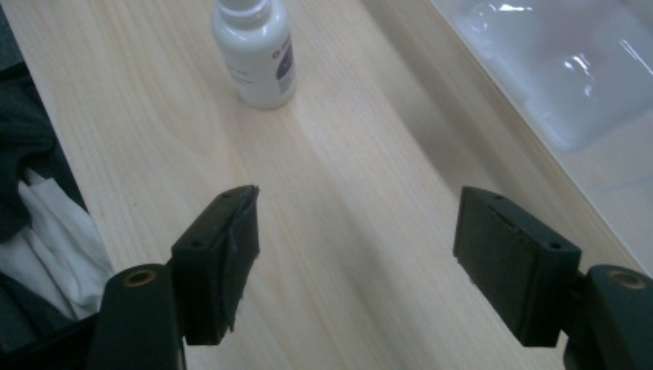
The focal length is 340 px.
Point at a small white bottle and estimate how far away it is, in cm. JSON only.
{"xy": [250, 23], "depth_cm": 12.3}
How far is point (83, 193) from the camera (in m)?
0.162
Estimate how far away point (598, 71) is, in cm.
10.9
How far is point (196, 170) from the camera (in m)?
0.166
